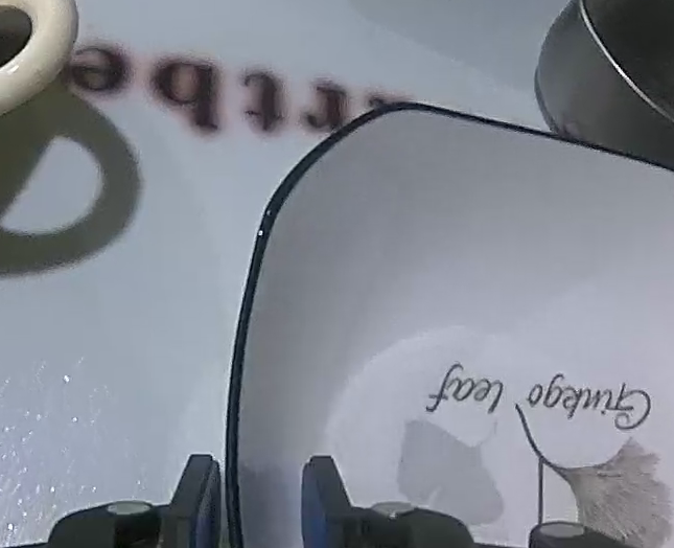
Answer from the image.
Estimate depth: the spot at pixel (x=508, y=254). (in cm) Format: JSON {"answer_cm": 21.6}
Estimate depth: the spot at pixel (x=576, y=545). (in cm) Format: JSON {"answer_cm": 9.4}
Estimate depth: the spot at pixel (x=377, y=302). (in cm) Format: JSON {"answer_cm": 19.7}
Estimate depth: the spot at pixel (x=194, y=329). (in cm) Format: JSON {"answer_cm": 19.6}
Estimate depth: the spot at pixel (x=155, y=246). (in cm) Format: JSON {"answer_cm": 20.2}
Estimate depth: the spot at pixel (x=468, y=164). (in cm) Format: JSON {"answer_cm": 20.3}
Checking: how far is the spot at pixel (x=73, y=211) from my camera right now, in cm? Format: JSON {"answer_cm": 19.8}
